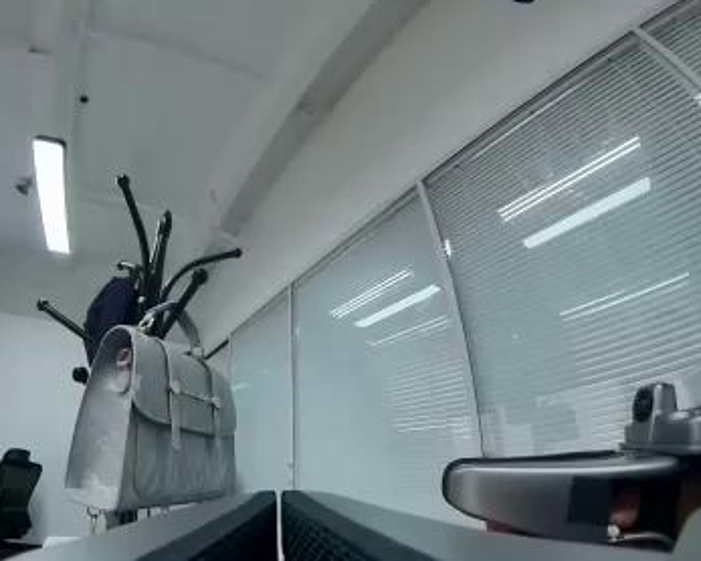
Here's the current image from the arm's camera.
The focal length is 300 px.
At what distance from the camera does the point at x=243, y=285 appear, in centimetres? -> 268.0cm.
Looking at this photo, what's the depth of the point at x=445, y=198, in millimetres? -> 1332mm.
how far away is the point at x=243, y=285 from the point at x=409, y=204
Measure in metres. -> 1.779m.
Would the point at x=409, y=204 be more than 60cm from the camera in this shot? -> Yes.
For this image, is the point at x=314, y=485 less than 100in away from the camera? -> Yes.
